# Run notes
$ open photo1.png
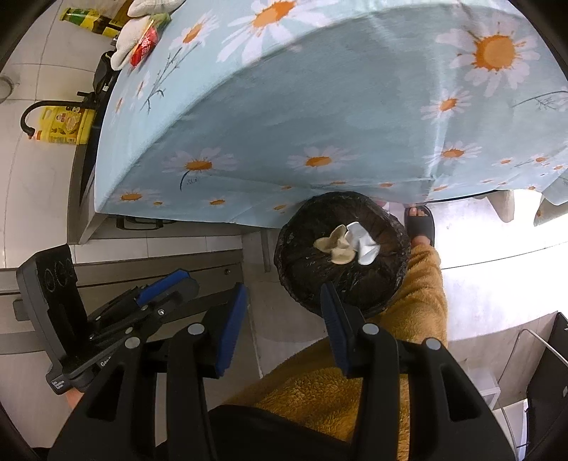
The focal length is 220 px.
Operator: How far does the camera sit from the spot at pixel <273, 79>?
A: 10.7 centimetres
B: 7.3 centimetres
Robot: B
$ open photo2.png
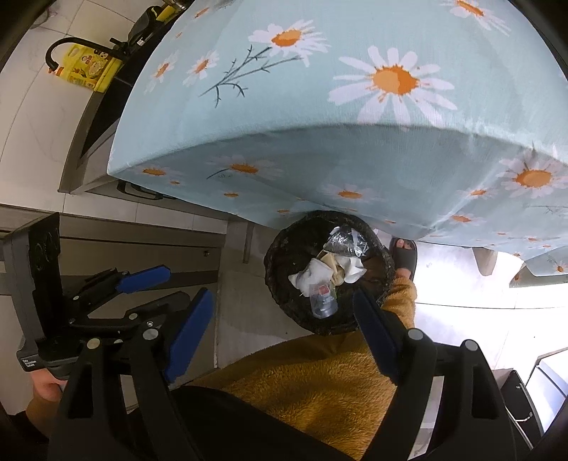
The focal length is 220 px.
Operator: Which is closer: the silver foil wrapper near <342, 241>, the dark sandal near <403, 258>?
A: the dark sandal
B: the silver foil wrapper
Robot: B
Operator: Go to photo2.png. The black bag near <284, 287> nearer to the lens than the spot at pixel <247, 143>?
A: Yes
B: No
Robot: B
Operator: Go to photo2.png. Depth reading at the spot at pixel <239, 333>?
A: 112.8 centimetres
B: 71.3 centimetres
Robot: A
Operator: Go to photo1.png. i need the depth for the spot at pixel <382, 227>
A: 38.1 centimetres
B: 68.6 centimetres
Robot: A
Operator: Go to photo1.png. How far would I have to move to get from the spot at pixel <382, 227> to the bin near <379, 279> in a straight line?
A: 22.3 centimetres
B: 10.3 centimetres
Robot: B
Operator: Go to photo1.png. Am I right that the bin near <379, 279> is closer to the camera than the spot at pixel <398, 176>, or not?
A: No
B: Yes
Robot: A
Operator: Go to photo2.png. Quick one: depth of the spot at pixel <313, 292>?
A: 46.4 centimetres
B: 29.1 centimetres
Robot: A
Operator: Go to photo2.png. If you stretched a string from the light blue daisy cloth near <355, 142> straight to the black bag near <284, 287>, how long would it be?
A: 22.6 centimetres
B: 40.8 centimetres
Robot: B
